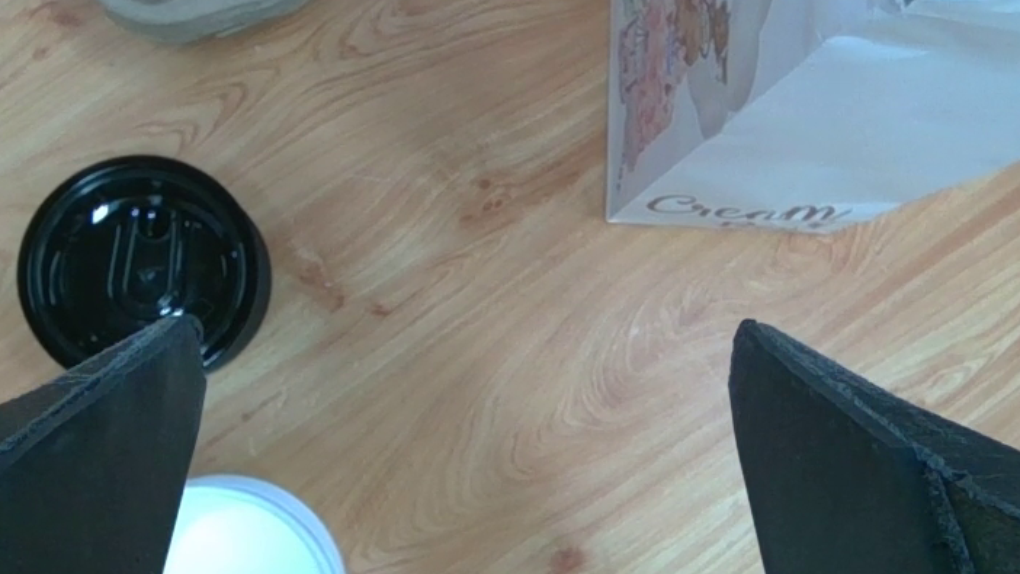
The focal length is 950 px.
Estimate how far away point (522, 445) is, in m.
0.435
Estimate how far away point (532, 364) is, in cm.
44.2
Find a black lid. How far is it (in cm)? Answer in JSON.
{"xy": [143, 249], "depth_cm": 36.0}
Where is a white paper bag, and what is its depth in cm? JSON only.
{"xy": [853, 64], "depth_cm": 23.2}
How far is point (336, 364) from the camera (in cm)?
43.4
